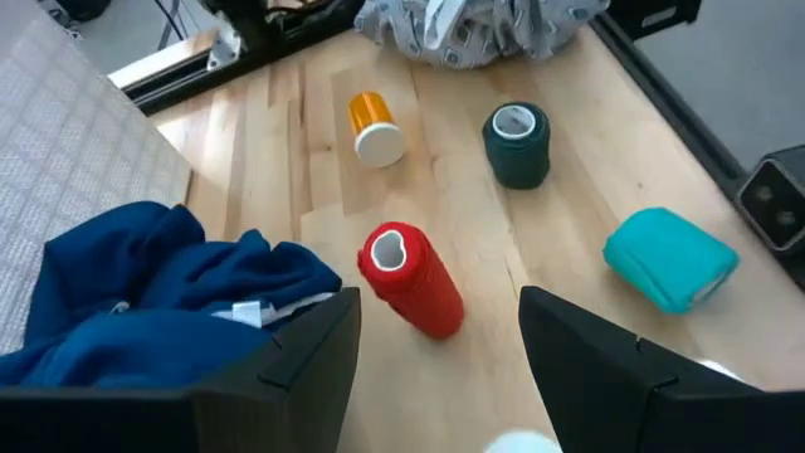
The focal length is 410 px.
Query: Cropping away the half of the image with the blue garment at [135, 258], which half would be kept, left or right?
Result: right
Query: Splitting the image down the middle and listing items per half, on which half's list, left or right, does the blue garment at [135, 258] not appear?
Result: right
